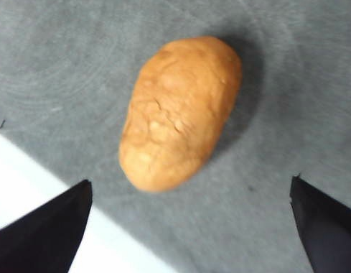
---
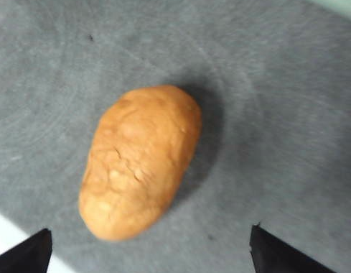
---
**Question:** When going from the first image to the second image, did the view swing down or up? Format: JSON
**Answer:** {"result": "up"}

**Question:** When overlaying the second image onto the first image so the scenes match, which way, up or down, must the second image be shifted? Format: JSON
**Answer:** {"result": "up"}

